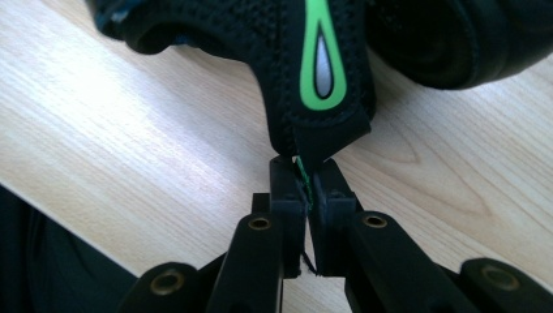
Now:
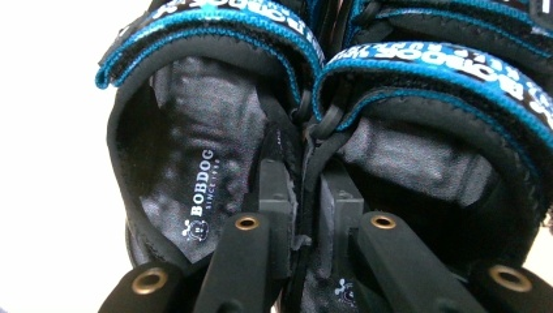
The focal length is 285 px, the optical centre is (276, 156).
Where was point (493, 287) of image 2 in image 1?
on the gripper
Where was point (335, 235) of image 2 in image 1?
on the gripper
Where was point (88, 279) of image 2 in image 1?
out of view
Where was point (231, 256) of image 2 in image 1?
on the gripper
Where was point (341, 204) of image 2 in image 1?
moved
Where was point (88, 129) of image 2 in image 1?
out of view
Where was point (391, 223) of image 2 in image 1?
on the gripper
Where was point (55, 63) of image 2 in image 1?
out of view
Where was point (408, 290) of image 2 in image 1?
on the gripper
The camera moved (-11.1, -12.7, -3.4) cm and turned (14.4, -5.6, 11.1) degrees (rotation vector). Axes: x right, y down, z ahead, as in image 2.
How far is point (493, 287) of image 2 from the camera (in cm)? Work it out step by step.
Same point in image 1: it moves with the camera, so can't triangulate
Depth ≈ 5.2 cm
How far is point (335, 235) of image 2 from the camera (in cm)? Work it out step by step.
Same point in image 1: it moves with the camera, so can't triangulate
Depth ≈ 7.4 cm
